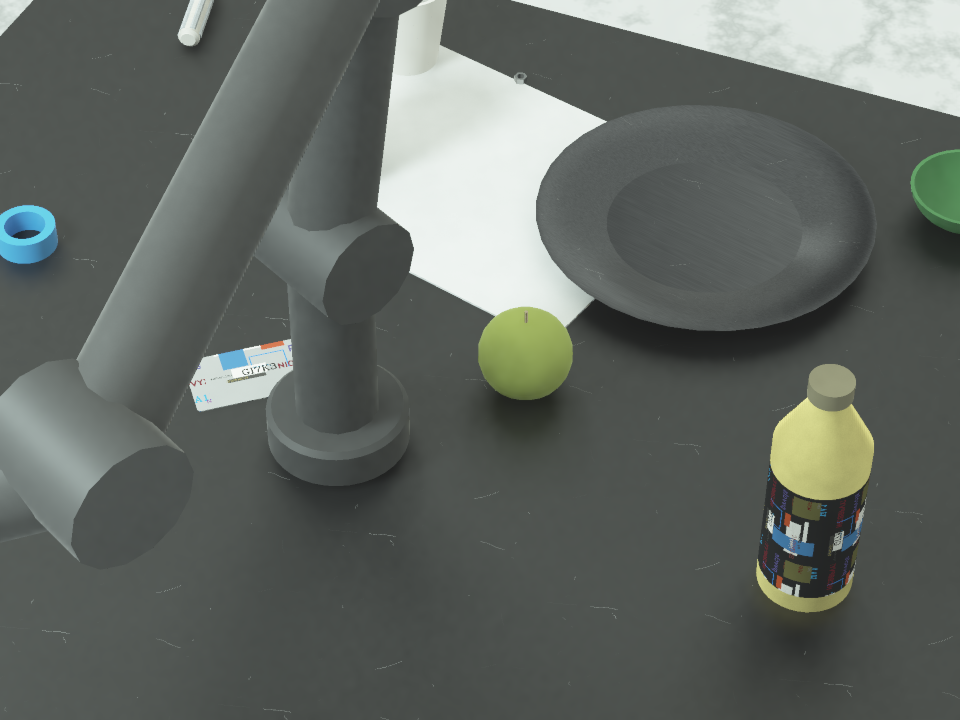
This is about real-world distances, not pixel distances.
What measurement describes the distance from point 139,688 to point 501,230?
51.2 cm

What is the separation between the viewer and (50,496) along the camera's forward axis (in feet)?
4.25

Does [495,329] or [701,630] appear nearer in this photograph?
[701,630]

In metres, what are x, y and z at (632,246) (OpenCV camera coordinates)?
(0.119, -0.088, 1.958)

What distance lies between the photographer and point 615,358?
1878 millimetres

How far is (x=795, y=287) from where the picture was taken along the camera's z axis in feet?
6.28

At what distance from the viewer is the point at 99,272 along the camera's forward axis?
1.94 meters

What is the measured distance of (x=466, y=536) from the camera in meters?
1.75

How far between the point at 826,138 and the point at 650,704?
0.60 m

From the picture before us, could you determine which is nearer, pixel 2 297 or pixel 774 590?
pixel 774 590

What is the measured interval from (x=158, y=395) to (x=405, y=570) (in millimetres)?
429

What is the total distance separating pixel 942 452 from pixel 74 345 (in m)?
0.65

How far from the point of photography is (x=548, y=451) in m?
1.81

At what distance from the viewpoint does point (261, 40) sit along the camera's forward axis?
1456mm

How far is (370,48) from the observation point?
155.8 centimetres

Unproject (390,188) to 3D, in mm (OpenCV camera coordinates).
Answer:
(-72, -137, 2012)

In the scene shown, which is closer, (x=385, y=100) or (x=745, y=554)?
(x=385, y=100)
